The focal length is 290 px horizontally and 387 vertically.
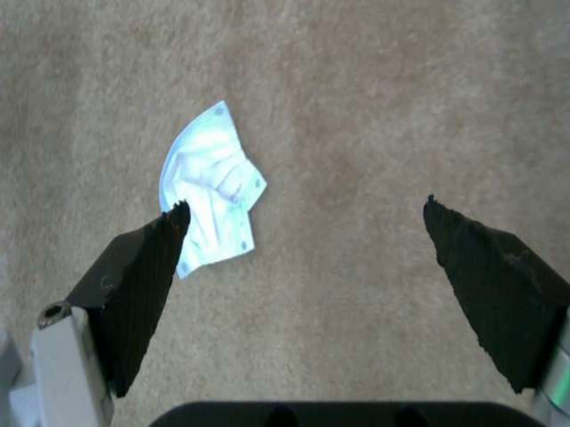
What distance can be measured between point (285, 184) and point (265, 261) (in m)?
0.059

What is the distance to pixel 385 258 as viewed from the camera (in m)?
0.257

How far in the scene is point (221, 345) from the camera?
0.902ft

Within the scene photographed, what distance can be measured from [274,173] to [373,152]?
0.095 m

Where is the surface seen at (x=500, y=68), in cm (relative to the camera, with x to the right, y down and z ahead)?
(19.0, -9.8, 25.5)

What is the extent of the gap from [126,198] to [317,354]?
0.237 meters

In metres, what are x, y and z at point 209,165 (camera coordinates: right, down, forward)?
(-0.075, -0.036, 0.282)

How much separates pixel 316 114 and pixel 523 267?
22.2 centimetres

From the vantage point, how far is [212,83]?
0.308m

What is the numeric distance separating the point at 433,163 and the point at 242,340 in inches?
8.41

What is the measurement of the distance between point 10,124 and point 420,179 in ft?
1.572

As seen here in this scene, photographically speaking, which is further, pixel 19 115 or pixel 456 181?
pixel 19 115

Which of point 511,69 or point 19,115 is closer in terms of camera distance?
point 511,69

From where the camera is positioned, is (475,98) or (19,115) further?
(19,115)

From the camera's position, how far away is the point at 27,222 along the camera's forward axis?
1.106ft

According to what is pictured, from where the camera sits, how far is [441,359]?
23.9 centimetres

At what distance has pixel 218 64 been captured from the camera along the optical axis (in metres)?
0.310

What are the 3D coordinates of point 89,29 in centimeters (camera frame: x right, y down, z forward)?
(-24.1, -17.0, 35.0)

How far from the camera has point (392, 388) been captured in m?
0.244

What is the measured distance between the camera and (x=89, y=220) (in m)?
0.320

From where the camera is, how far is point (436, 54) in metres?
0.267
